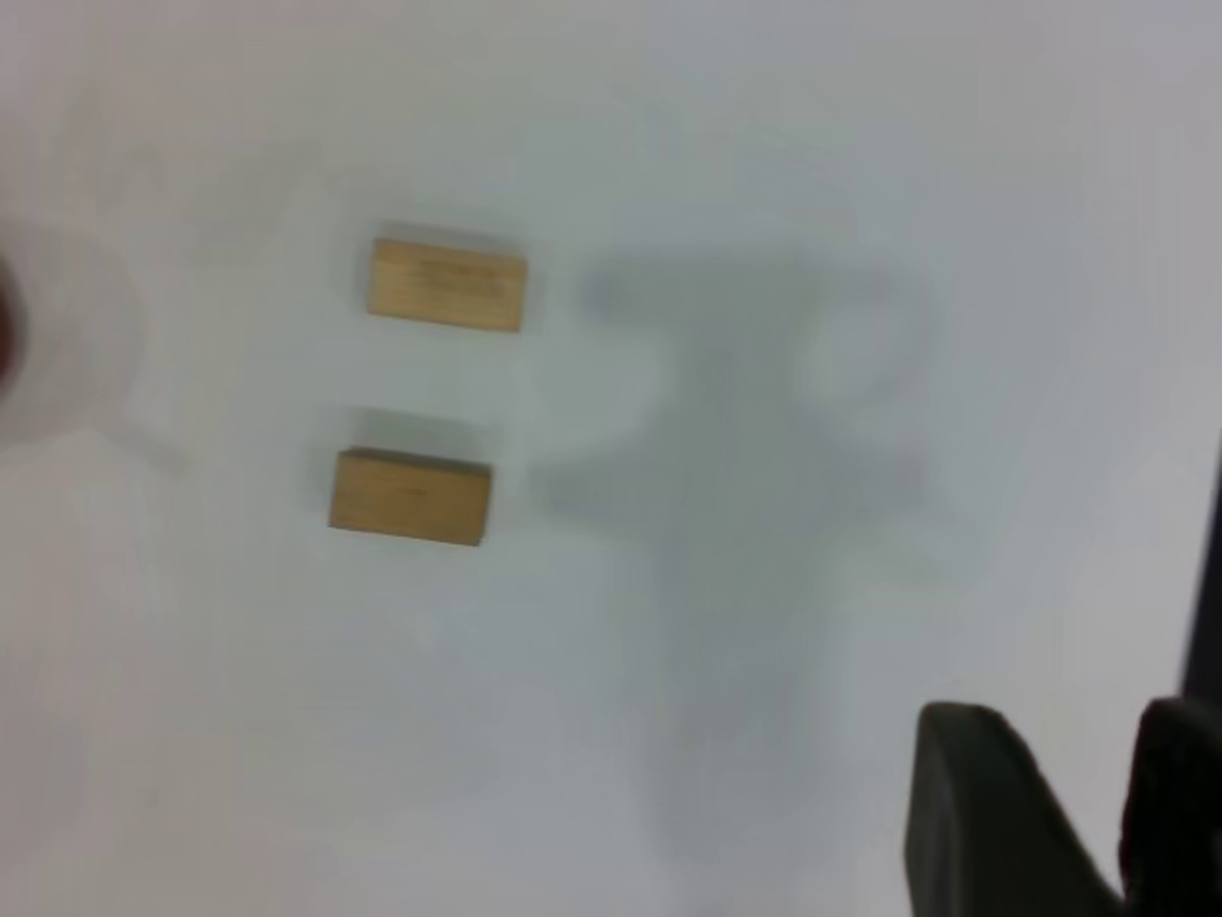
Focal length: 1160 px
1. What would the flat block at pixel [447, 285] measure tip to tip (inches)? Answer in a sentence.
The true length of the flat block at pixel [447, 285], not its pixel size, is 2.5 inches.
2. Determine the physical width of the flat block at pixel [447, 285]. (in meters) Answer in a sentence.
In reality, the flat block at pixel [447, 285] is 0.031 meters wide.
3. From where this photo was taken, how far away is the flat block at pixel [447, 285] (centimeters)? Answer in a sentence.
The range from the camera to the flat block at pixel [447, 285] is 47.6 centimeters.
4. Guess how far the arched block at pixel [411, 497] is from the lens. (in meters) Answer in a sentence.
Relative to the camera, the arched block at pixel [411, 497] sits at a depth of 0.466 meters.
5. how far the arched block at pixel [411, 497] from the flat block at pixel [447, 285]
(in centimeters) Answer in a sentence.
The direct distance between the arched block at pixel [411, 497] and the flat block at pixel [447, 285] works out to 8.8 centimeters.
